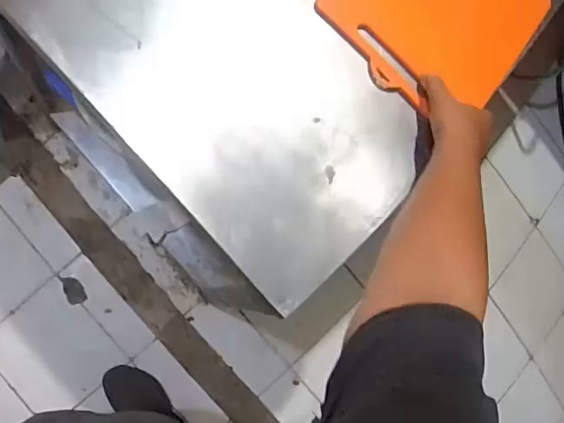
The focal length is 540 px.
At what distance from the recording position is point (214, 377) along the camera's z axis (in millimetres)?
1369

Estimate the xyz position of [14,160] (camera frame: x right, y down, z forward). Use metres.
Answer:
(-0.701, -0.138, 1.288)

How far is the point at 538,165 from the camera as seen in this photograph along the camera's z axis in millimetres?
1690

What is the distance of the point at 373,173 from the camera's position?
0.62 m

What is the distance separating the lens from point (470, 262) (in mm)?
437

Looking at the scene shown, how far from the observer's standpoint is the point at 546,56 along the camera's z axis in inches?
65.28

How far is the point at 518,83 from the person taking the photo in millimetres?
1677

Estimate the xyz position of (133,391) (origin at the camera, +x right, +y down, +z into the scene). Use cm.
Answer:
(-36.7, 46.9, 129.3)

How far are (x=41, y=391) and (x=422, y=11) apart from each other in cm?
123.1

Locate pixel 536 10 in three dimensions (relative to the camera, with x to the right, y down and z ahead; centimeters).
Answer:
(42.1, -30.3, 73.6)

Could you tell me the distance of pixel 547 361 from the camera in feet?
5.36

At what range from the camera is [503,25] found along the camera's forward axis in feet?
2.33

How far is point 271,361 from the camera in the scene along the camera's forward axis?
140.3 cm
